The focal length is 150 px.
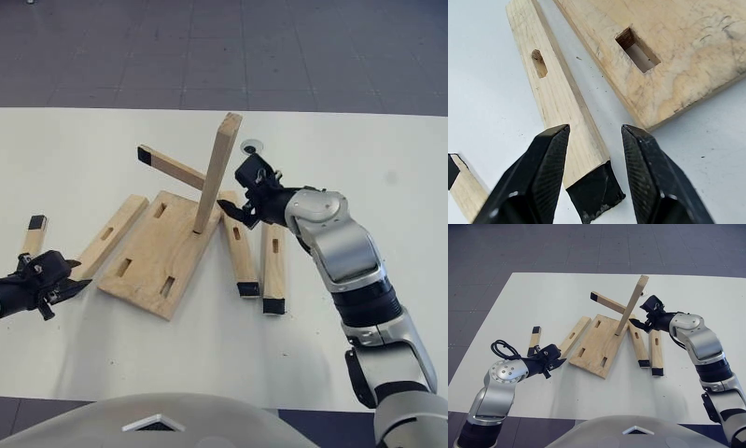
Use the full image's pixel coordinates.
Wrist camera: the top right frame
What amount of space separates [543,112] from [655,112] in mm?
93

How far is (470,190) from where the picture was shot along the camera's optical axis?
0.488 feet

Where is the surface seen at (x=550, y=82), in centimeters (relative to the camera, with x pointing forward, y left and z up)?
(13.6, 4.2, 2.6)

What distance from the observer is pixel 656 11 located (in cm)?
11.3

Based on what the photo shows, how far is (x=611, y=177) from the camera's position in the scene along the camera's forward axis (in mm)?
104

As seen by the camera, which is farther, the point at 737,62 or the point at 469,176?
the point at 469,176

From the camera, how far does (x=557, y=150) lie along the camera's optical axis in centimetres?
7.5

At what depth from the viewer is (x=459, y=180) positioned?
0.16 meters

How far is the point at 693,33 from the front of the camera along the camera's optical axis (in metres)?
0.10

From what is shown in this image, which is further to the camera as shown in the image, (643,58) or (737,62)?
(643,58)

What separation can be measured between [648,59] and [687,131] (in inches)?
2.51

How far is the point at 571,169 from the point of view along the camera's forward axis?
11.1 cm

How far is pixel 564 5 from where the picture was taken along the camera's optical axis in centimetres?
15.7

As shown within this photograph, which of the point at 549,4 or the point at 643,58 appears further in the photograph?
the point at 549,4

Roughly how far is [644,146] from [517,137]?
144 mm

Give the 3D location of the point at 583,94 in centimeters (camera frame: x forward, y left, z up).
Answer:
(14.4, 1.3, 1.7)

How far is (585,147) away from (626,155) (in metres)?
0.04
